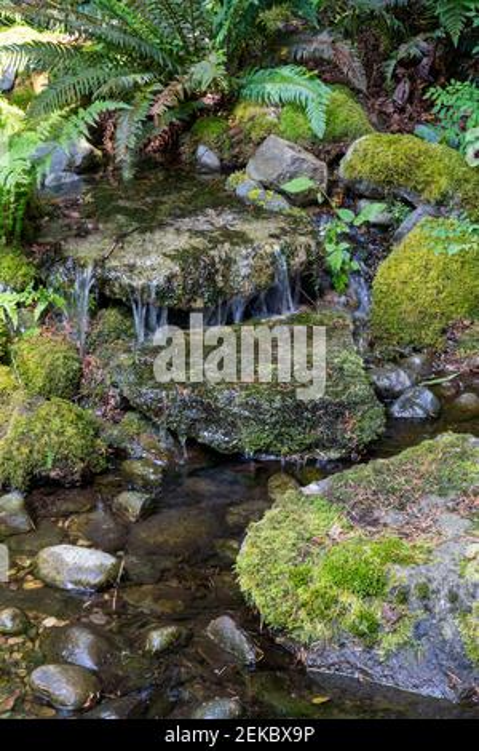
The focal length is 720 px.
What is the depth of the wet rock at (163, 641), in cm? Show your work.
Opposite edges: (144, 649), (186, 632)
Physical size ≈ 19.5 cm
Apparent size = √((186 - 144)² + (649 - 632)²) = 45 px
Distance = focal length × physical size / apparent size = 720 × 19.5 / 45 = 312.0 cm
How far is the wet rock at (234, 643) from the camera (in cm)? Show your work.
Opposite edges: (210, 620), (256, 661)
Physical size ≈ 25.9 cm
Apparent size = √((256 - 210)² + (661 - 620)²) = 62 px
Distance = focal length × physical size / apparent size = 720 × 25.9 / 62 = 300.8 cm
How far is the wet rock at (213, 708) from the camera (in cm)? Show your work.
Opposite edges: (193, 711), (241, 711)
Physical size ≈ 17.8 cm
Apparent size = 241 - 193 = 48 px
Distance = focal length × physical size / apparent size = 720 × 17.8 / 48 = 267.0 cm
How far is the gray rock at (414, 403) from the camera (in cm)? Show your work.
Opposite edges: (389, 406), (440, 406)
Physical size ≈ 36.2 cm
Apparent size = 440 - 389 = 51 px
Distance = focal length × physical size / apparent size = 720 × 36.2 / 51 = 511.1 cm
